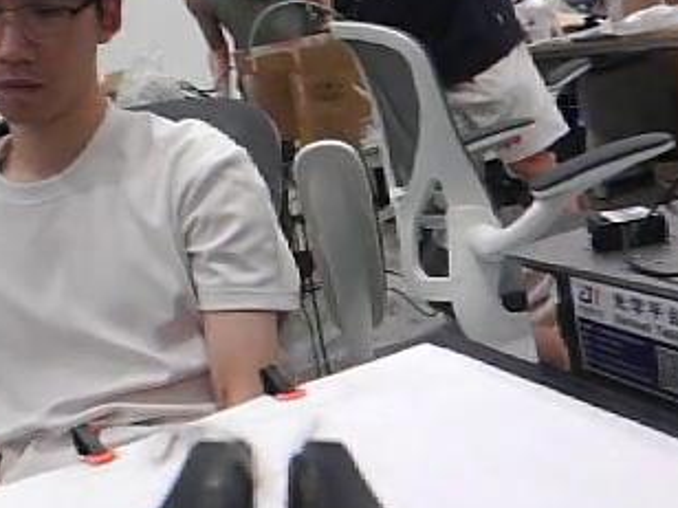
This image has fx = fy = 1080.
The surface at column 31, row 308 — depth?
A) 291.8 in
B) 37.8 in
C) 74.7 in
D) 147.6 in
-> B) 37.8 in
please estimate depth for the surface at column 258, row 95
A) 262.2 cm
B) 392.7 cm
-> A) 262.2 cm
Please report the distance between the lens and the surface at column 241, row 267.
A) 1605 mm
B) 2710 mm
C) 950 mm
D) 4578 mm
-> C) 950 mm
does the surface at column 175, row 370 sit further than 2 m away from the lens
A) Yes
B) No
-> B) No
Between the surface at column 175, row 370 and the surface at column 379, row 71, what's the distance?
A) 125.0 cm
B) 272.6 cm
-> A) 125.0 cm
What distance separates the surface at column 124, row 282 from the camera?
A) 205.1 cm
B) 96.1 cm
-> B) 96.1 cm
